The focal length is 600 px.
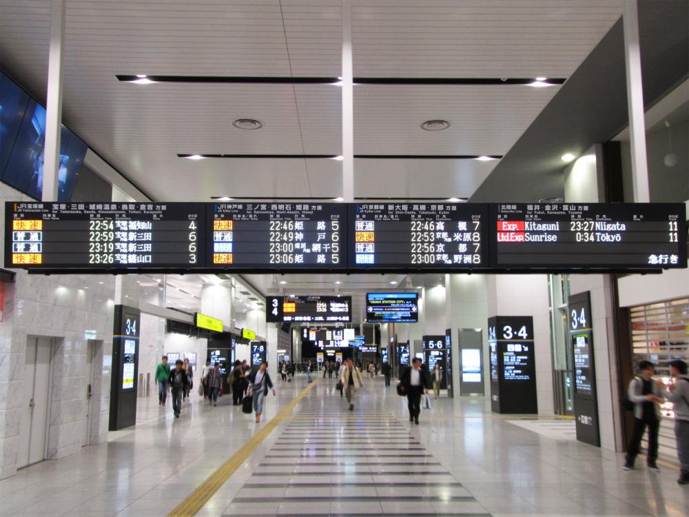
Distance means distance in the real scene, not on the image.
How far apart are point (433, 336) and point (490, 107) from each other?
67.1 ft

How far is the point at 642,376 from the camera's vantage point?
8242mm

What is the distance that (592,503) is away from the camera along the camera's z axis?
21.0 ft

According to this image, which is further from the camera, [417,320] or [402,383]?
[417,320]

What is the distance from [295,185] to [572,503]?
8270 mm

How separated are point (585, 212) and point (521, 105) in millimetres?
3021

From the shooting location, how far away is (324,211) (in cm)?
641

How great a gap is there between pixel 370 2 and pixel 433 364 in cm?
2292

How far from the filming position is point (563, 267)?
6152 mm

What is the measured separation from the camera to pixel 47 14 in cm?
623

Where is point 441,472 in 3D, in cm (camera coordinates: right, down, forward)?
(129, 286, 807)

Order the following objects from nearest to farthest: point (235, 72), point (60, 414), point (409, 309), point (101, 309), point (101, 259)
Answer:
point (101, 259)
point (235, 72)
point (60, 414)
point (101, 309)
point (409, 309)

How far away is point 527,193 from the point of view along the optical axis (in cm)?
1422

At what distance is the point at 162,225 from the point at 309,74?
9.10ft

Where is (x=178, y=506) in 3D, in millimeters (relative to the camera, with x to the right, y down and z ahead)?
(-1746, 2599, 6336)

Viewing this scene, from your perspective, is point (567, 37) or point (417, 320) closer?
point (567, 37)

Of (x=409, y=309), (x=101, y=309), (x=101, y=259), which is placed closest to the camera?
(x=101, y=259)

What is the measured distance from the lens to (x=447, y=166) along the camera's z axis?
37.7 feet

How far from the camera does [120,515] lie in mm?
6027

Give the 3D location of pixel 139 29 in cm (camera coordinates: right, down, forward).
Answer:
(-223, -248, 657)

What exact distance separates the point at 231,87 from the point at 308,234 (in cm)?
281

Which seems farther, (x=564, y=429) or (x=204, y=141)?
(x=564, y=429)

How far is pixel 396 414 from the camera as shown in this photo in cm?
1623
